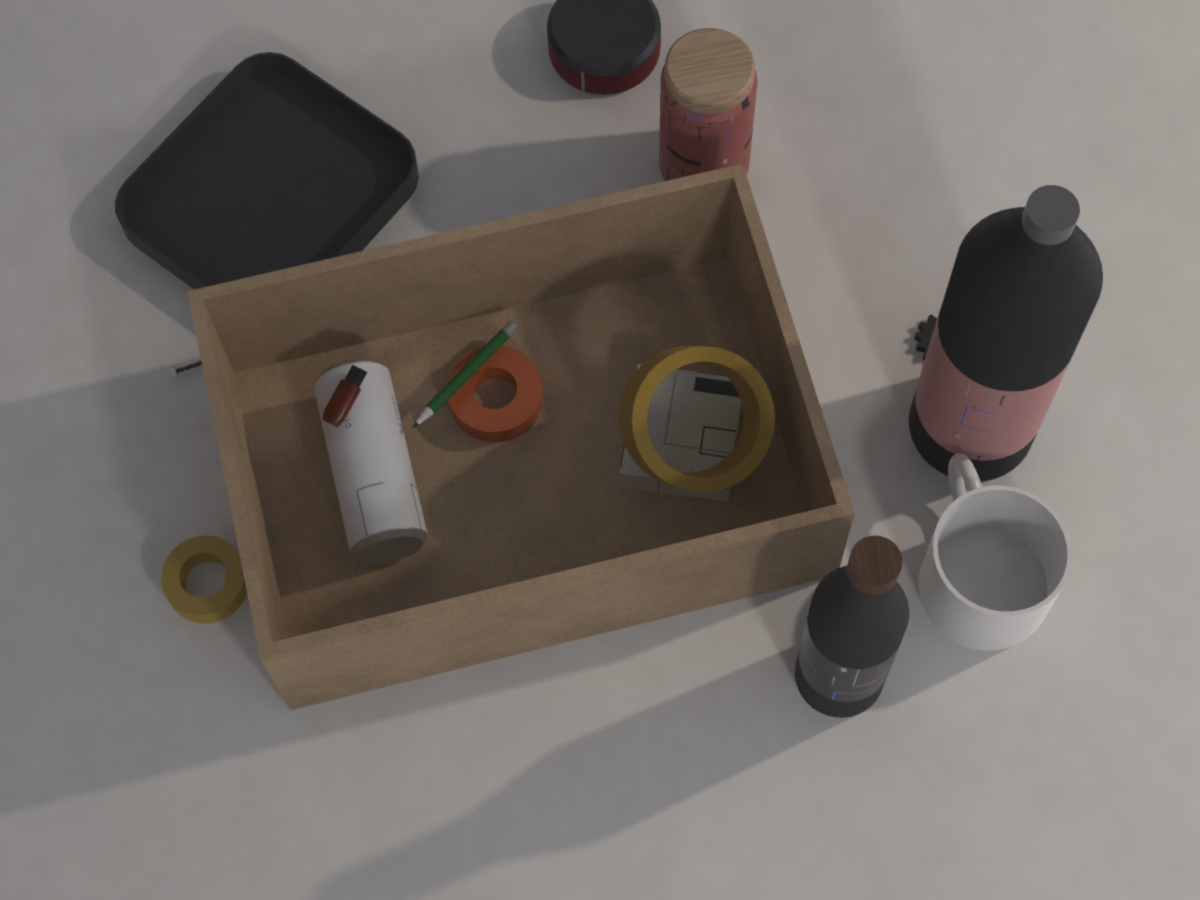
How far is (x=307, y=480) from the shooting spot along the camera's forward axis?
1.458 meters

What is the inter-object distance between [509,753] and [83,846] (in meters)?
0.283

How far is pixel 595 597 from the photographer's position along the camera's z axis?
1.341 m

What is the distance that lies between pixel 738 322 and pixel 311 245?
0.316 metres

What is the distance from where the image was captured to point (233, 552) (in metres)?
1.422

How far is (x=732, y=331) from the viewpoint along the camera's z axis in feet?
4.908

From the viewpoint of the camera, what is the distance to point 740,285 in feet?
4.877

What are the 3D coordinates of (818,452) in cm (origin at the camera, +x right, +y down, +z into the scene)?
(14.0, 0.2, 134.1)

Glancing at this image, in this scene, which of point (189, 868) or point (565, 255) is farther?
point (565, 255)

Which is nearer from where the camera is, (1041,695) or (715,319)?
(1041,695)

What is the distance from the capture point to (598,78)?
155.0 centimetres

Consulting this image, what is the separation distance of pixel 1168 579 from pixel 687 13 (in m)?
0.557

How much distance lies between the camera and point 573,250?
4.751ft

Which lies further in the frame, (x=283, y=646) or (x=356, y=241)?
(x=356, y=241)

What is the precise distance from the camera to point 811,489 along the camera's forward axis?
139.8cm

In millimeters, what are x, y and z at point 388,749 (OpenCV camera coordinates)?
(-140, 198, 1388)

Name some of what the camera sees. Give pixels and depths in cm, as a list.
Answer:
- mug (992, 562): 142.6 cm

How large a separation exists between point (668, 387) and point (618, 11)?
306 millimetres
